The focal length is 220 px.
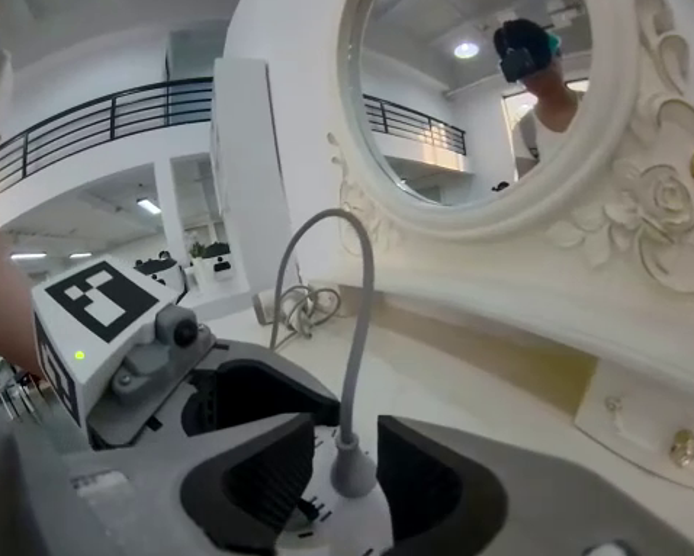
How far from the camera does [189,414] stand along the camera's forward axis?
0.096 meters

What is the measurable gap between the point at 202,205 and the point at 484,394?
4203 mm

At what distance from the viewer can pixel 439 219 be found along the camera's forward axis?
1.038ft

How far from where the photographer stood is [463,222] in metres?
0.282

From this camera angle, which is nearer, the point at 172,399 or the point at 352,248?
the point at 172,399

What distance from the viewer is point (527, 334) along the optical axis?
0.764 feet

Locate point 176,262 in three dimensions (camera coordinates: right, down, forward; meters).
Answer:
(-1.752, -0.206, 1.934)

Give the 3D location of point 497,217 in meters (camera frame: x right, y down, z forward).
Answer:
(0.185, -0.079, 0.240)

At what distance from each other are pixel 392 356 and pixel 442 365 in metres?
0.066

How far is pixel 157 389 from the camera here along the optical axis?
0.309ft

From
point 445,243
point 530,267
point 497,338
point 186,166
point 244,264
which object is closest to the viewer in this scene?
point 530,267

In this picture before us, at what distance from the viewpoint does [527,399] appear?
159 millimetres

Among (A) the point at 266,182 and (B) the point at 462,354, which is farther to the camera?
(A) the point at 266,182

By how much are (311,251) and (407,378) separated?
0.695 meters

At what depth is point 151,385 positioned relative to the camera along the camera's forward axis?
3.63 inches

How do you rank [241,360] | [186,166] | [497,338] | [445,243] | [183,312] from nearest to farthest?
[183,312] < [241,360] < [497,338] < [445,243] < [186,166]

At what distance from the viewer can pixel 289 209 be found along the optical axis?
996 mm

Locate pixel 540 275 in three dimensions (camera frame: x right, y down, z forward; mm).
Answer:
(232, -10, 214)

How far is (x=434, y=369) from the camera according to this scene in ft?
0.780

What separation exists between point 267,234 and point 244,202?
176 mm

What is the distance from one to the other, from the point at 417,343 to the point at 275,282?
0.830 metres

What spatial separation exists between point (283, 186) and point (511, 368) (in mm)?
1066
